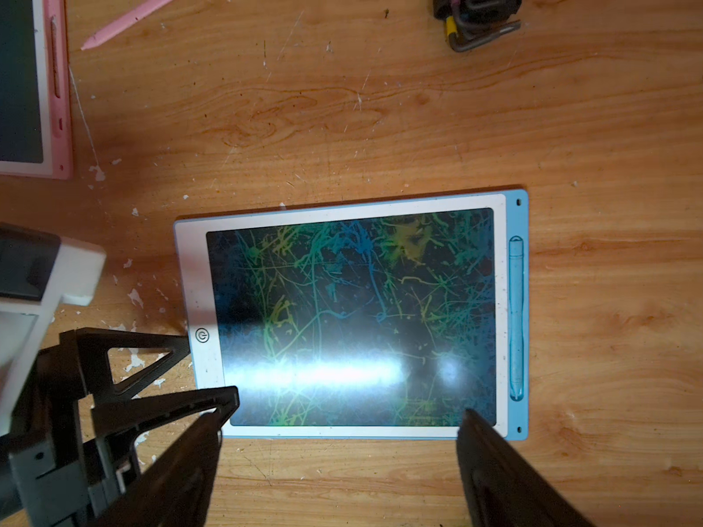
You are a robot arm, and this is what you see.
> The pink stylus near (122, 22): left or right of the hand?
left
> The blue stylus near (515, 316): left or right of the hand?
right
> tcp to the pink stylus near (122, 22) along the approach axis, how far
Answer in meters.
0.232
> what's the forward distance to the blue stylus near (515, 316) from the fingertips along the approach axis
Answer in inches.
5.0
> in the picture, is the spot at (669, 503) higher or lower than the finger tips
lower
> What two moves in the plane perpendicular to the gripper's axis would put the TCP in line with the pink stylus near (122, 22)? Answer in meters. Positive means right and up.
[-0.181, 0.142]
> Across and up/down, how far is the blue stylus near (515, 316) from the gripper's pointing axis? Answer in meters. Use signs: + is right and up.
[0.134, -0.053]
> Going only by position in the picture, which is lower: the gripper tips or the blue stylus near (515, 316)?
the gripper tips
